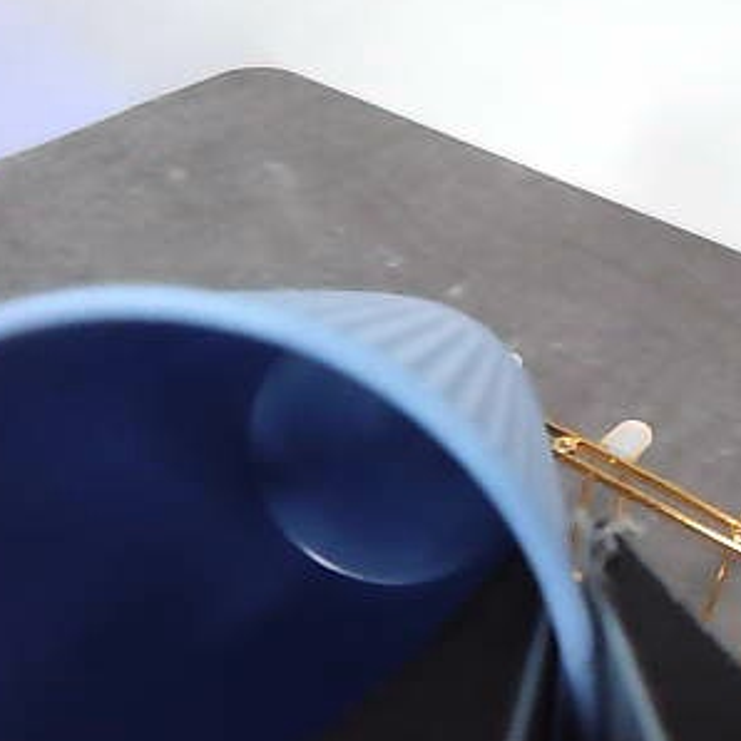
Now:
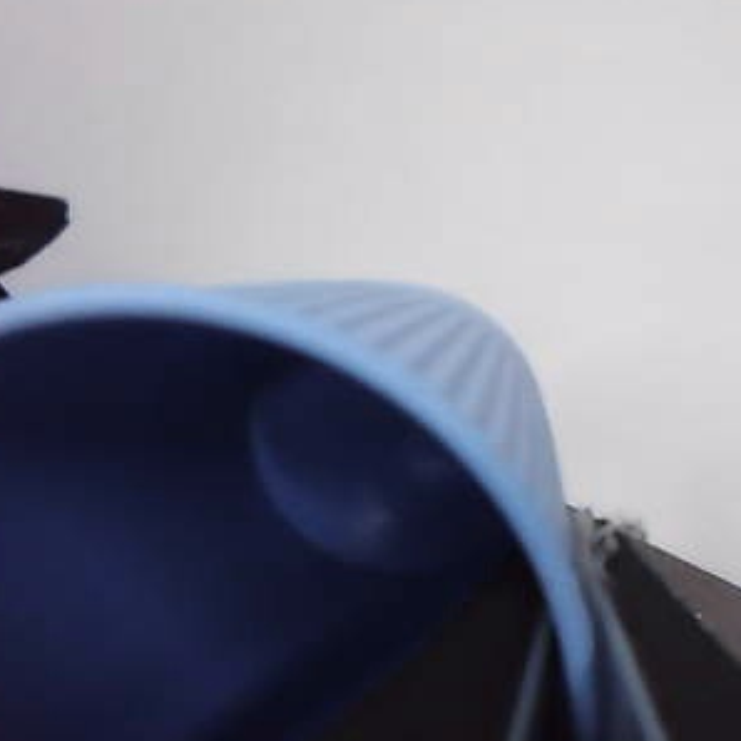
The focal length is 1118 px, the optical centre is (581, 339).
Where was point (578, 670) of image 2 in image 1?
on the gripper
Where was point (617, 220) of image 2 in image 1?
out of view
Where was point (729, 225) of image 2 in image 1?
out of view
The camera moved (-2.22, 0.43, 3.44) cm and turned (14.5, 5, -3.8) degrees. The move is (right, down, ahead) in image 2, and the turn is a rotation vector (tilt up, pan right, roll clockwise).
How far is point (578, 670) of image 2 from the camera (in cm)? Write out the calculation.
Same point in image 1: it moves with the camera, so can't triangulate
Depth ≈ 10.4 cm
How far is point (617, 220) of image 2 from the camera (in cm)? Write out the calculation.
Same point in image 1: out of view, so can't triangulate
Depth ≈ 84.1 cm
